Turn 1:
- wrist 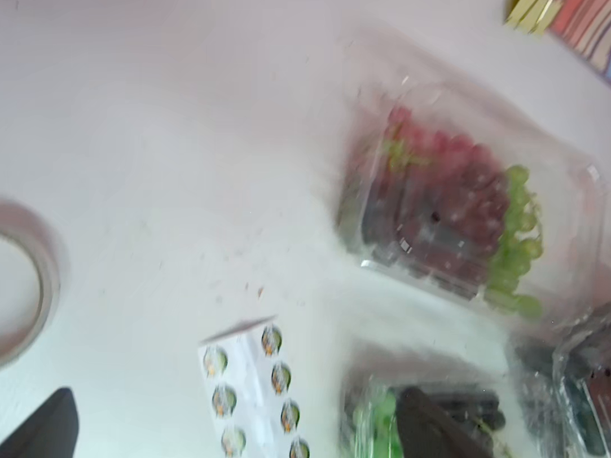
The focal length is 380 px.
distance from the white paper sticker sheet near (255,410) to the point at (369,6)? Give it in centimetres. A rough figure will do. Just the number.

37

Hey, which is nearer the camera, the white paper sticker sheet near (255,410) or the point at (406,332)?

white paper sticker sheet near (255,410)

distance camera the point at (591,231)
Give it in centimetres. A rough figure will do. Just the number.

48

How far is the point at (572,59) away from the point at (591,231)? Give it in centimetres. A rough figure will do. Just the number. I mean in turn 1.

19

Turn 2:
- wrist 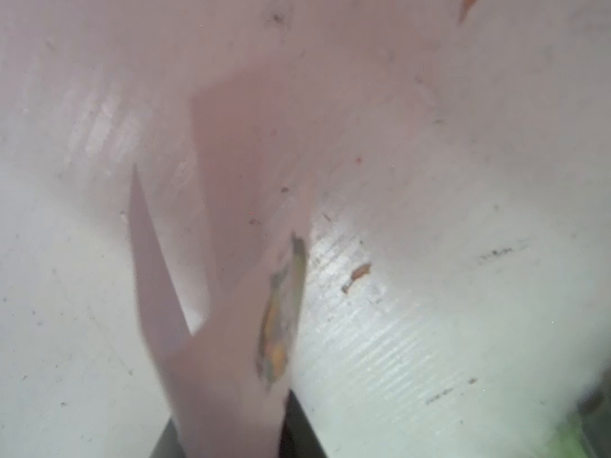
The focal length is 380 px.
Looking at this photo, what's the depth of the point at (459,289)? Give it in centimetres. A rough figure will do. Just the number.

11

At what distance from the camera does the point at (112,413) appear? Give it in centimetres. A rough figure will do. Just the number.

13

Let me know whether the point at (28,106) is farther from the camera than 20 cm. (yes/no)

No

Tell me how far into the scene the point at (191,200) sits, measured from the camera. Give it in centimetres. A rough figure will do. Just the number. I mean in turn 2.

9

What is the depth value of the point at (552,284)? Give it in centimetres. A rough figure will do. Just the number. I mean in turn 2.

11

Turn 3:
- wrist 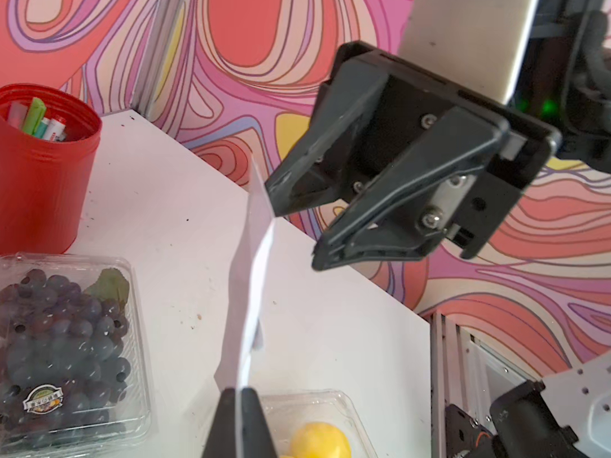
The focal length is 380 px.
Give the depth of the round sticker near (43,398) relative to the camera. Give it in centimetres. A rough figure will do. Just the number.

25

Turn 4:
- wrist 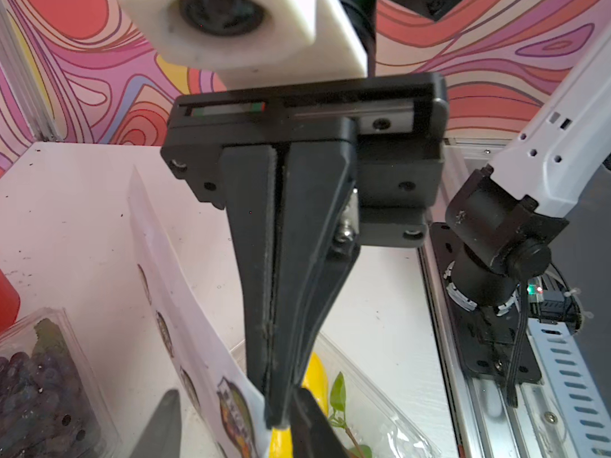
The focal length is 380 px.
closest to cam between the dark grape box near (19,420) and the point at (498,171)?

dark grape box near (19,420)

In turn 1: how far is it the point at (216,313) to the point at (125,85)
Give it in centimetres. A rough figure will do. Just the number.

19

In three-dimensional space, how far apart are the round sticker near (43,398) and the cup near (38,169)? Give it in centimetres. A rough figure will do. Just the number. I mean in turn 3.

20

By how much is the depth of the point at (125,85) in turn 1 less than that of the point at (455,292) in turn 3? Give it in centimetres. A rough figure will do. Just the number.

49

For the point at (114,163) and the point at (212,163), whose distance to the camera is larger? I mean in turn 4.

point at (114,163)

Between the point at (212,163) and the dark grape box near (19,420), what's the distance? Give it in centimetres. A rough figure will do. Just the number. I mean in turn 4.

31

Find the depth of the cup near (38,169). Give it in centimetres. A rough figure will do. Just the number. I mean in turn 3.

33

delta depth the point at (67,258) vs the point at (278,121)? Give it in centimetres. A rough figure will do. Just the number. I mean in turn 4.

36

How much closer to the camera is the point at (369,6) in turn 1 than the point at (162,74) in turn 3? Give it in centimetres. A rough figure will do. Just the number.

39

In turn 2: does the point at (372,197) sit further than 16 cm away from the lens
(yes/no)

No

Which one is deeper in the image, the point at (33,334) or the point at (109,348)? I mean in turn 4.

point at (109,348)

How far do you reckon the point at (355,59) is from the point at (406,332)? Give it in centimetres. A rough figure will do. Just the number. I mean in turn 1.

24

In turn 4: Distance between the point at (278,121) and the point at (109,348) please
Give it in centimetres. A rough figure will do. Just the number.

39

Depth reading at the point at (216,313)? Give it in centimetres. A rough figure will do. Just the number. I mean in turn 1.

30

